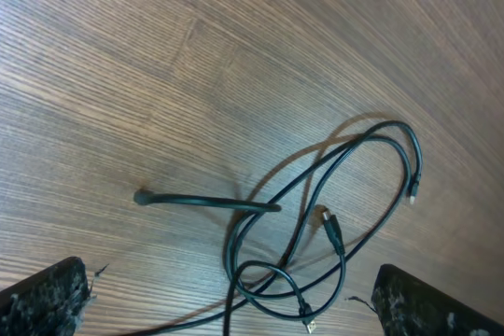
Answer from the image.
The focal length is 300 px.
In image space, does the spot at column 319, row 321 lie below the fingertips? Yes.
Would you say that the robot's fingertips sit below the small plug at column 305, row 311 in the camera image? No.
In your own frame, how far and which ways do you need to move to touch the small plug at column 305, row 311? To get to the small plug at column 305, row 311: 8.7 centimeters to the right, 24.9 centimeters down and 18.6 centimeters forward.
